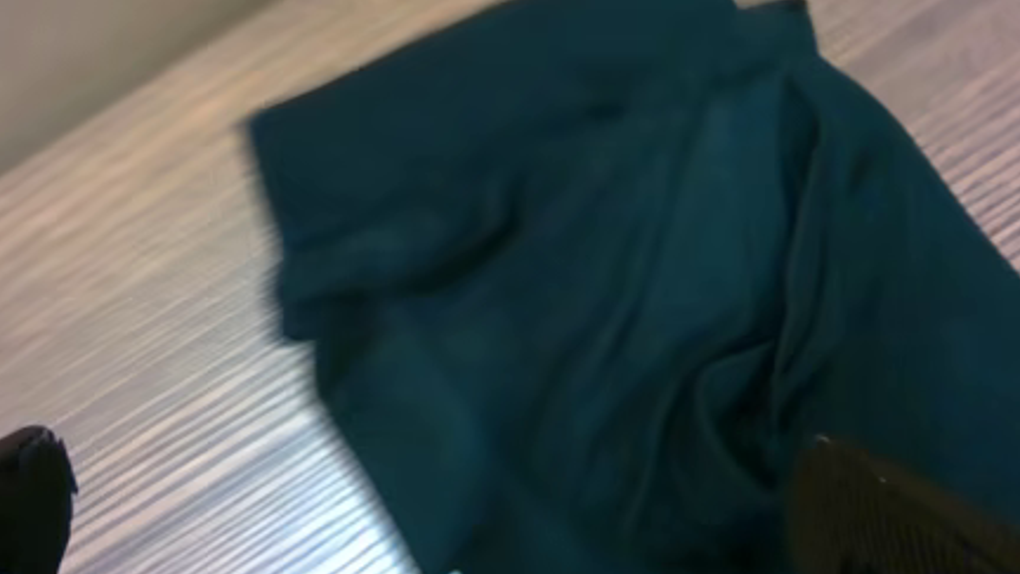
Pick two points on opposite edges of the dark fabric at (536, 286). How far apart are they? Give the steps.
Actual span ≈ 25.0 cm
Edges: (276, 292), (1017, 275)
Span in pixels = sqrt((1017 - 276)^2 + (292 - 275)^2) = 741 px
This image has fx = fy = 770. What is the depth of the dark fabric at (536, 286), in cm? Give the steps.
Depth = focal length * actual span / span in pixels = 770 * 25.0 / 741 = 26.0 cm
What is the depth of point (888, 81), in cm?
27.5
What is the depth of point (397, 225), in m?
0.282
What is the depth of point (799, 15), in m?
0.288
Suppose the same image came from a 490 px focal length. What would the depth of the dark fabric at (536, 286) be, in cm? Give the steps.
Depth = focal length * actual span / span in pixels = 490 * 25.0 / 741 = 16.5 cm
